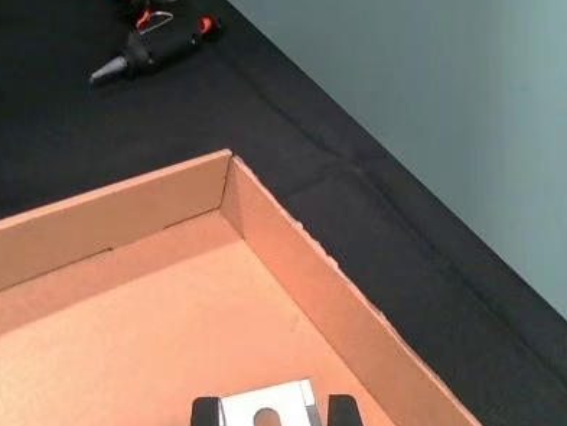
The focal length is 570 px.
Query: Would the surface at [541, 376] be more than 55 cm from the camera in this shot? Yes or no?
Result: No.
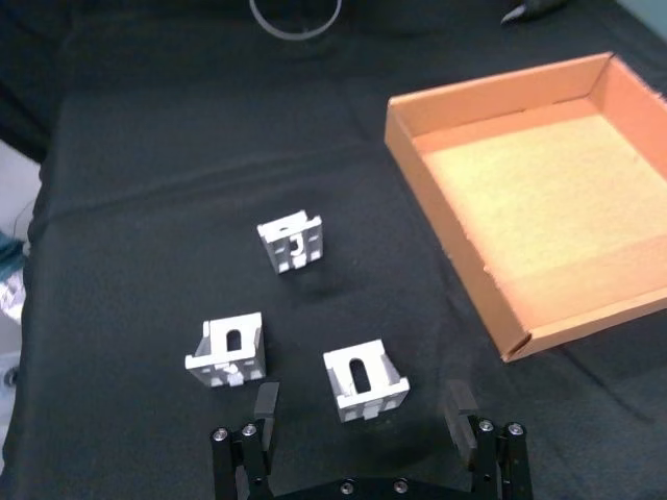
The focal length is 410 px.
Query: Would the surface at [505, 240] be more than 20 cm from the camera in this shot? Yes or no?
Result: Yes.
